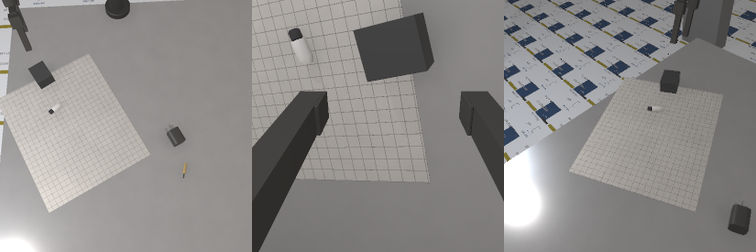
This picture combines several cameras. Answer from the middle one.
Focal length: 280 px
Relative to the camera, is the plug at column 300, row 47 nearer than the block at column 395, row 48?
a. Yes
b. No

b

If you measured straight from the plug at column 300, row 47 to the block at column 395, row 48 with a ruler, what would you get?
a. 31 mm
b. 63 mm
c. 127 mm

c

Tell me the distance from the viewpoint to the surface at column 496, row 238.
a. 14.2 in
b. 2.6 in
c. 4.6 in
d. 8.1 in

a

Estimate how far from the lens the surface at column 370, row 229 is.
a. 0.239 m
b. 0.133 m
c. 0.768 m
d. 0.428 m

d

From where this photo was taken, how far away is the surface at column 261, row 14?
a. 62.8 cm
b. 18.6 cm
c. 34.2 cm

c

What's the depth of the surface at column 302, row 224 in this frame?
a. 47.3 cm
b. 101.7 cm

a

